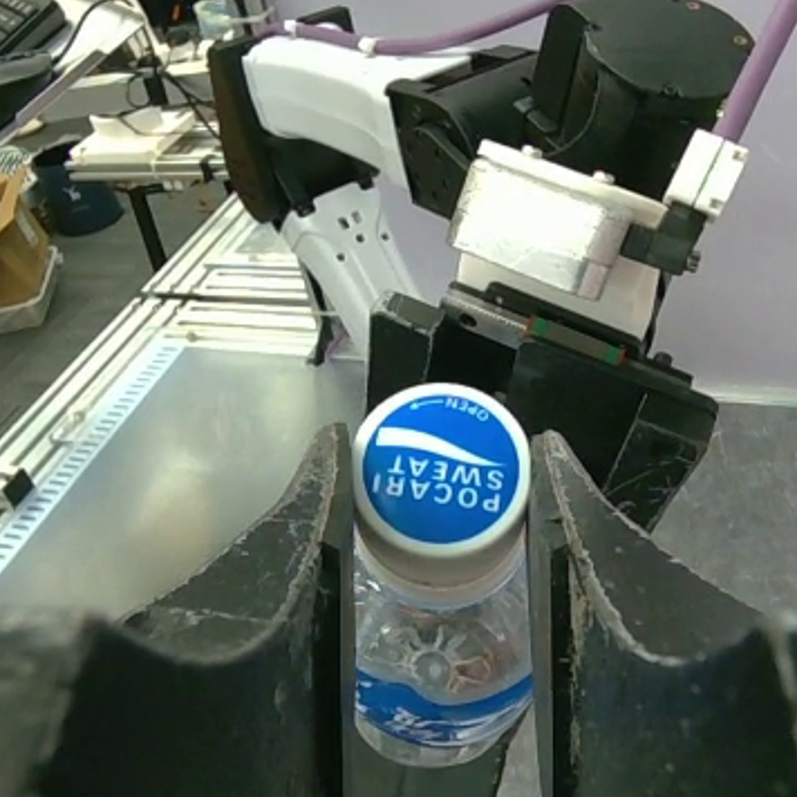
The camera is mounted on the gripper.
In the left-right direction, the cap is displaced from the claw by 0.2 cm left.
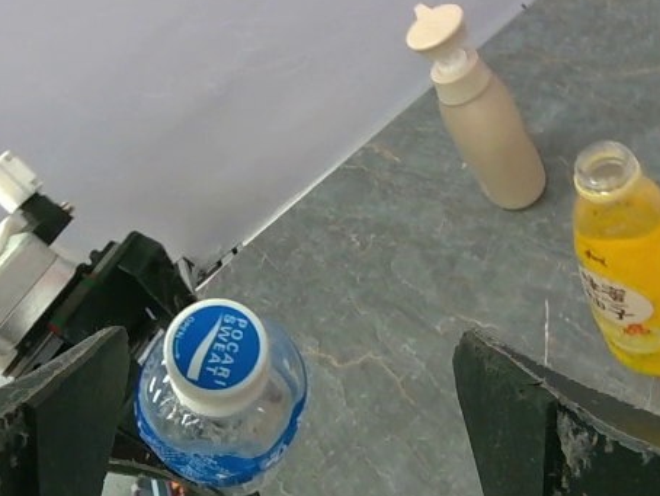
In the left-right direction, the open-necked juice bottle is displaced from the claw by 19.5 cm right.
